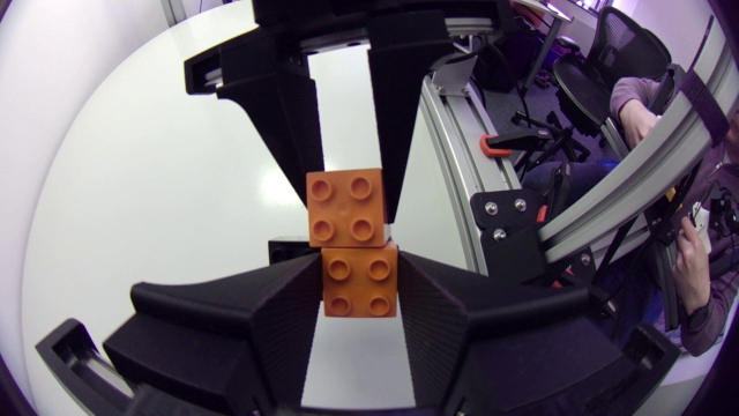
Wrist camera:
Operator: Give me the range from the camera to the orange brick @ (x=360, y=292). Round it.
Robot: 0.11 m
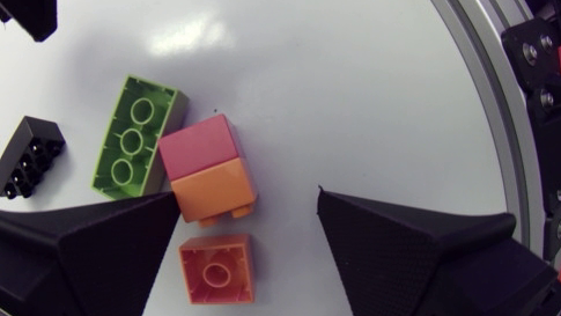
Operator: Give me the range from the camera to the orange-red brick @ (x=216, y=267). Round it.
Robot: 0.12 m
